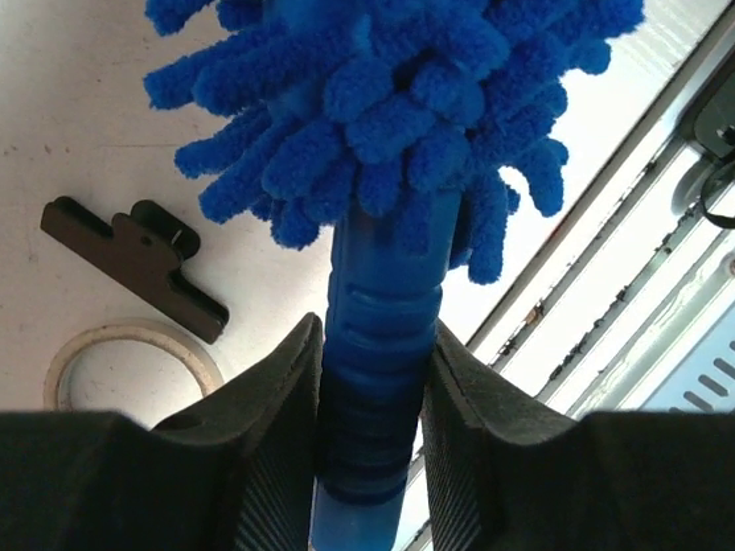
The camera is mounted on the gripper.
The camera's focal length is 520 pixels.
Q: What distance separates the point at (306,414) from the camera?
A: I'd say 0.101 m.
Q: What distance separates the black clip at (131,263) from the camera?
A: I'd say 0.244 m.
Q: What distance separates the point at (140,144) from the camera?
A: I'd say 0.242 m.
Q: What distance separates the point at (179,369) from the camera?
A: I'd say 0.272 m.
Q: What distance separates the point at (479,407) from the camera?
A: I'd say 0.082 m.
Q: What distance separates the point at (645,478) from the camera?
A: I'd say 0.032 m.
